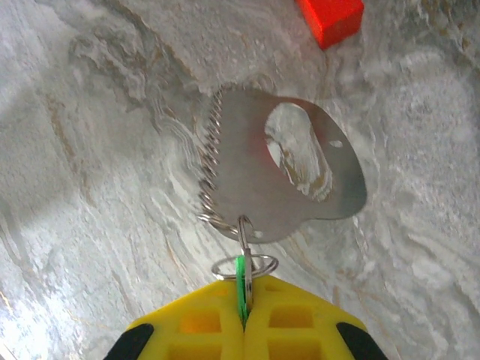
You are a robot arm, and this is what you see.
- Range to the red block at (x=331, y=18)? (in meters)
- It's roughly 0.188 m from the lens.
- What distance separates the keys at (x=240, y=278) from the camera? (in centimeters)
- Approximately 7.9 cm.
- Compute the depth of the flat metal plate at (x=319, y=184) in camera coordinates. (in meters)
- 0.211 m or so.
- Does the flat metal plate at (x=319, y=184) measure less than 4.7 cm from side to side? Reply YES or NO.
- NO.
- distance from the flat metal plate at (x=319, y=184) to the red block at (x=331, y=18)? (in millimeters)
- Approximately 110 mm.
